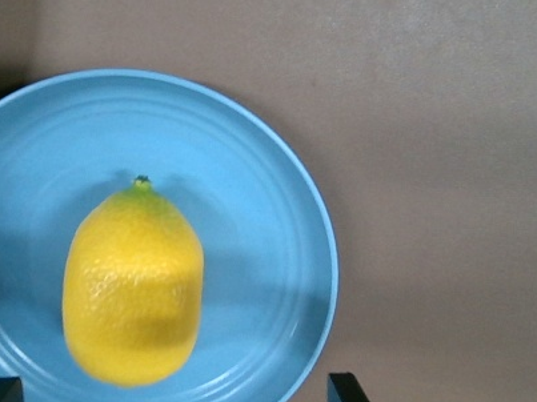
Q1. The lemon at (135, 264) or the blue plate at (11, 191): which one is nearer the camera? Answer in JSON.
A1. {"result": "lemon"}

Q2. Let me know the length of the lemon at (135, 264). Give it in cm. Answer in JSON.
A2. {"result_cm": 8.7}

Q3. I need the width of the lemon at (135, 264). Give it in cm. Answer in JSON.
A3. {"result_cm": 5.6}

Q4. Give me the direct distance from the blue plate at (11, 191) to the lemon at (135, 264). Give it in cm. Answer in JSON.
A4. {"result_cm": 8.2}

